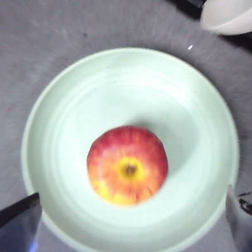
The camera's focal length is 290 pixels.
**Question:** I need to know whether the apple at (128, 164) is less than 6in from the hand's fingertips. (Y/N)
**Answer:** Y

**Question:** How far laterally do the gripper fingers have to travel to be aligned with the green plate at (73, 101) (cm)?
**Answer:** Around 6.2cm to the left.

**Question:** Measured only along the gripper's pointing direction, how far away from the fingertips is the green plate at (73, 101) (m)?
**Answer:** Still 0.174m.

